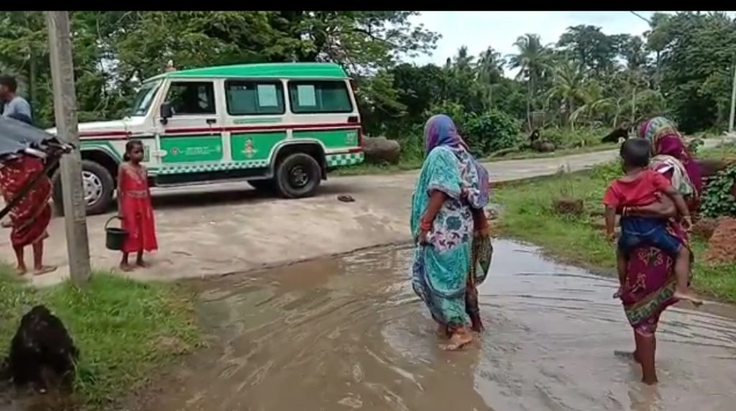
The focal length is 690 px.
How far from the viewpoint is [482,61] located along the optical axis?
118ft

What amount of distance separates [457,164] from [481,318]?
1.42 m

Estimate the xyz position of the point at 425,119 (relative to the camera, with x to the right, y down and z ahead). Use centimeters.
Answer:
(178, -268, 2161)

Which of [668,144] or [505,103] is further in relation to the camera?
[505,103]

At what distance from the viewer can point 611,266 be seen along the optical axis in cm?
665

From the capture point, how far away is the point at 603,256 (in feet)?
22.7

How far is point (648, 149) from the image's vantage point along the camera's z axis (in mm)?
3637

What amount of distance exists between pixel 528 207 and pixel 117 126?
571cm

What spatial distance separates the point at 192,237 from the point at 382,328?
142 inches

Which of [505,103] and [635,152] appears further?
[505,103]

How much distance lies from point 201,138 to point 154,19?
653 centimetres

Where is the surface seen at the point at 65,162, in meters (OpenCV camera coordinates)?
(-2.28, -0.33, 5.23)

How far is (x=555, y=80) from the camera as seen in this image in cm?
3070

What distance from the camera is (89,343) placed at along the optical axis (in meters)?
4.30

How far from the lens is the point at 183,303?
5.49 m

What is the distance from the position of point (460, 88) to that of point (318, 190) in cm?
1299

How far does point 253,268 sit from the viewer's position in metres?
6.90

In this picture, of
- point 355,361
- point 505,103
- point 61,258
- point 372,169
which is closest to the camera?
point 355,361

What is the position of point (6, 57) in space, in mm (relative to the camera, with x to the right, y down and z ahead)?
(-8605, -3512, 16453)

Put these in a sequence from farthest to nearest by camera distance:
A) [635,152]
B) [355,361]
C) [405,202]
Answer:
[405,202], [355,361], [635,152]

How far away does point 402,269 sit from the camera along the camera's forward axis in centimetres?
684

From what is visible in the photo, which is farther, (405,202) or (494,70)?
(494,70)

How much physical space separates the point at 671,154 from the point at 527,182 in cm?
922
